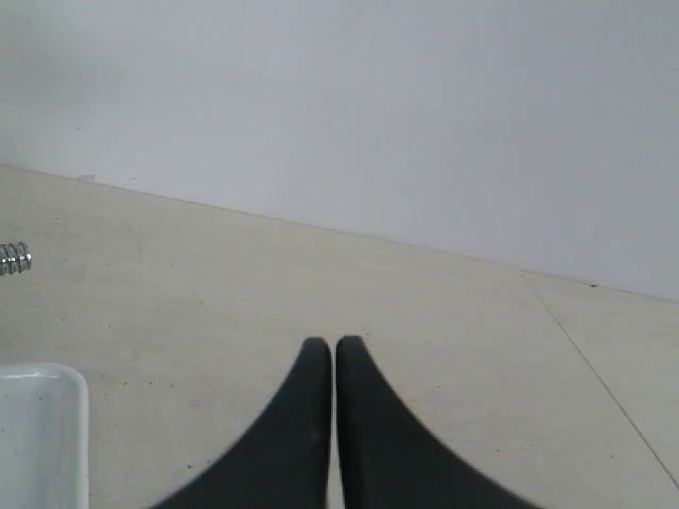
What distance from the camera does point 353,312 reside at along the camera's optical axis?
540mm

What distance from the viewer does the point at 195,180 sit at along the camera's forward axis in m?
0.67

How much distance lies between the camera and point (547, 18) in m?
0.59

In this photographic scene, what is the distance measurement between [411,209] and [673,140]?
13.21 inches

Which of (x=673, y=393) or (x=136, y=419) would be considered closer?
(x=136, y=419)

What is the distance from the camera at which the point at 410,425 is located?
80 millimetres

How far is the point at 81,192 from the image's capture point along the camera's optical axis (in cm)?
63.5

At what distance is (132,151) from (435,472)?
65.3cm

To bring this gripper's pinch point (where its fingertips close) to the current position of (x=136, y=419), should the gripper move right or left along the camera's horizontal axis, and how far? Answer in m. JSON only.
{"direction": "left", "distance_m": 0.137}

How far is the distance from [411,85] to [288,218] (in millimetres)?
232

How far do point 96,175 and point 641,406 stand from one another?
2.171 ft

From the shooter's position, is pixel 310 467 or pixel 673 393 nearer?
pixel 310 467

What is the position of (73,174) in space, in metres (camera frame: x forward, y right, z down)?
(0.662, -0.331, -0.073)

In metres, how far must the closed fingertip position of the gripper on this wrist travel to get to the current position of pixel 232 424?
0.28

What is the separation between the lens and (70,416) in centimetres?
34.1

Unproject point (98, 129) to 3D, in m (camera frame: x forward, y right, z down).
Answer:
(0.636, -0.289, -0.124)

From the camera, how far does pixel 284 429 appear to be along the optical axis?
0.08 metres

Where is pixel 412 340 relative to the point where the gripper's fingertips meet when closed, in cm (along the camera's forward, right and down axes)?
(39.7, 7.2, 7.4)

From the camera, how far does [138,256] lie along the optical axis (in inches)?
21.24

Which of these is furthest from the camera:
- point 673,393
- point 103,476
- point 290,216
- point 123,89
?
point 290,216

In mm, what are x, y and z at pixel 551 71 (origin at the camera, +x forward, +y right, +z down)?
(617, 250, -188)

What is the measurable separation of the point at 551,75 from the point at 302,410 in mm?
630

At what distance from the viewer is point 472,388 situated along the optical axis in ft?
1.55

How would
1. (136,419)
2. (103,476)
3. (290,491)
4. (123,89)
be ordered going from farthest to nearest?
(123,89) > (136,419) > (103,476) > (290,491)

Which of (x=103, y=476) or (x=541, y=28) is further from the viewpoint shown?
(x=541, y=28)

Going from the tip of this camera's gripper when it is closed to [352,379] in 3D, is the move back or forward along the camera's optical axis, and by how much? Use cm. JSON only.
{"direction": "back", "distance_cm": 2.5}

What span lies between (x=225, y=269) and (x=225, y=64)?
238 millimetres
